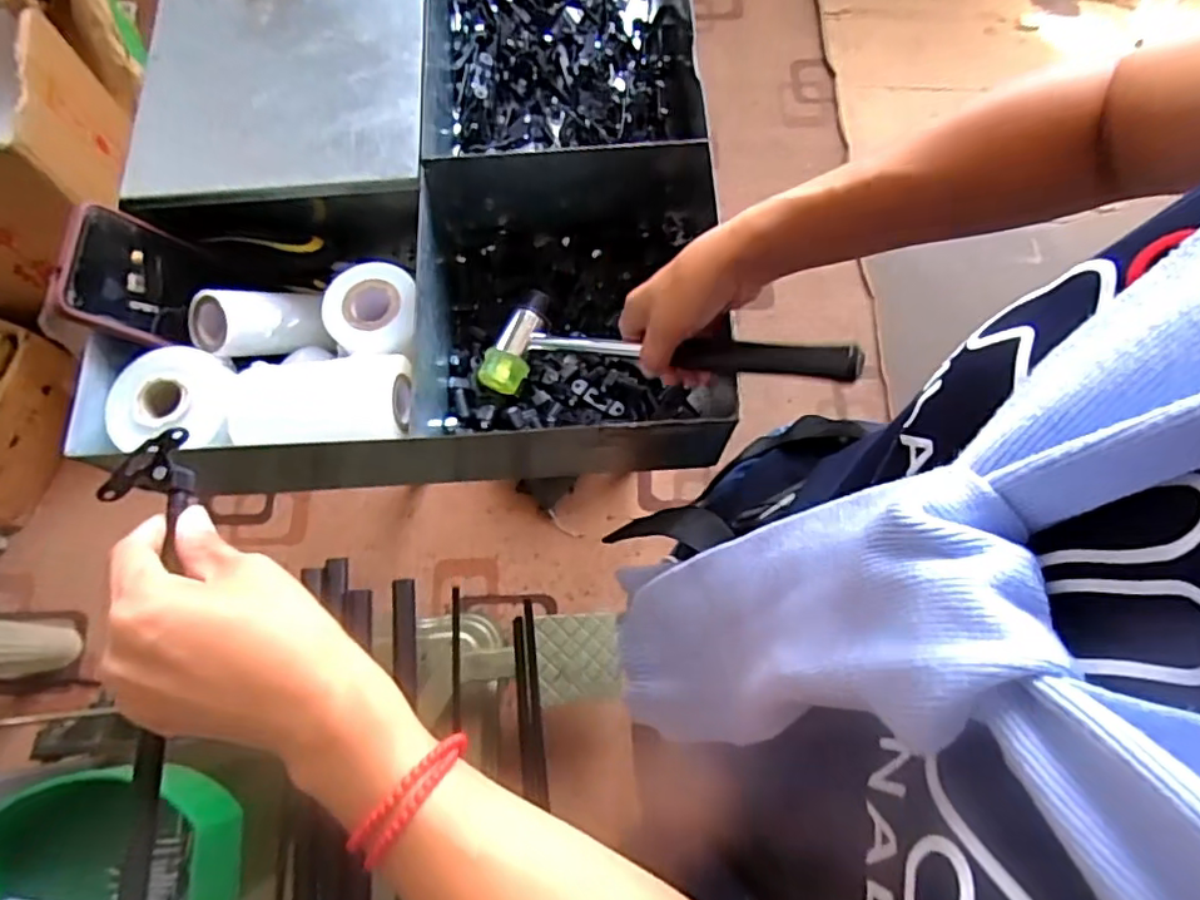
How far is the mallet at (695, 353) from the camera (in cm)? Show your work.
Endpoints: (477, 367), (863, 353)
Physical span ≈ 25.4 cm
Span in the image = √((863 - 477)² + (367 - 353)²) = 386 px
Focal length ≈ 710 px
Distance = focal length × physical span / span in the image = 710 × 25.4 / 386 = 46.7 cm
